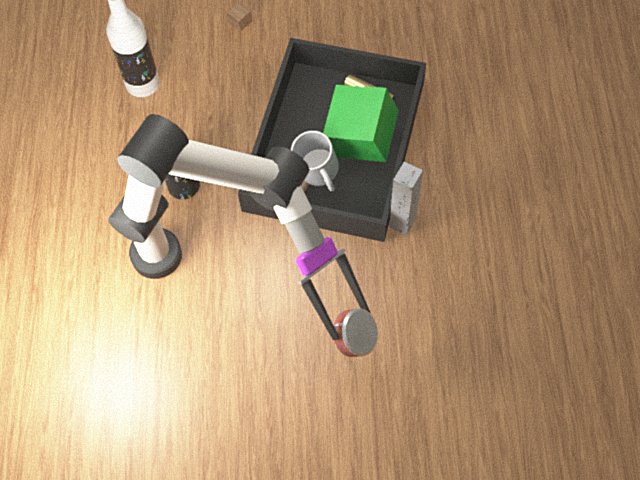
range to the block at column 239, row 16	2.08 meters
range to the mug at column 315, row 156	1.91 meters
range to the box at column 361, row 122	1.82 meters
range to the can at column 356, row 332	1.63 meters
